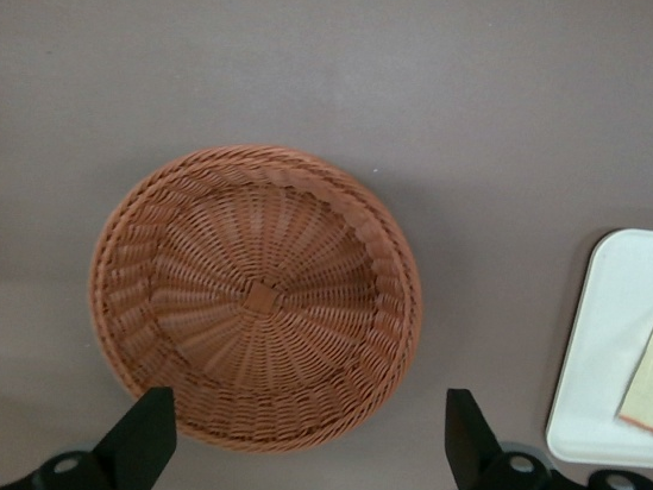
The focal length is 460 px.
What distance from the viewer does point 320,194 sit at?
409 mm

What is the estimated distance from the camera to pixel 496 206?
17.12 inches

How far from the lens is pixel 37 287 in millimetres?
470

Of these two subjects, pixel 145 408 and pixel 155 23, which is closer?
pixel 145 408

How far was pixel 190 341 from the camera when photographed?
0.47m

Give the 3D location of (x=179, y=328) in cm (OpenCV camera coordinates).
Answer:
(-14.5, 8.3, 46.2)

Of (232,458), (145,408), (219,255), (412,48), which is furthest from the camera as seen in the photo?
(232,458)

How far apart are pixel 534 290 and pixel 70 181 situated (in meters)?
0.46

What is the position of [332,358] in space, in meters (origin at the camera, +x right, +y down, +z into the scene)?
(0.007, 0.114, 0.464)

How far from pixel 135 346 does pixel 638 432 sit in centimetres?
54.3

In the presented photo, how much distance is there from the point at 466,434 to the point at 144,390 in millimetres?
391

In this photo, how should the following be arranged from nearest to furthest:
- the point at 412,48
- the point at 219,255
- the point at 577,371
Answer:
the point at 412,48 → the point at 219,255 → the point at 577,371

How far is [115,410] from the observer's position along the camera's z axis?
50.6 cm

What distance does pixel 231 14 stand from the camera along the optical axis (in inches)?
15.74

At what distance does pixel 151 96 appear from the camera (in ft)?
1.38

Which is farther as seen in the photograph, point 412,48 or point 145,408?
point 412,48

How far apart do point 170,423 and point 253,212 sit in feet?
0.96

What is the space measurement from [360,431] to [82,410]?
0.30m

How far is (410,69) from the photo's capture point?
0.41 metres

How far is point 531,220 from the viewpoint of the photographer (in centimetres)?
43.8

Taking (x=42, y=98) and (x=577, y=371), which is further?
(x=577, y=371)

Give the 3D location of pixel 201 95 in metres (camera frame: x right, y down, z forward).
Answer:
(-0.111, -0.133, 0.417)

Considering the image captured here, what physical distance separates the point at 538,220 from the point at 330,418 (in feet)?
0.92
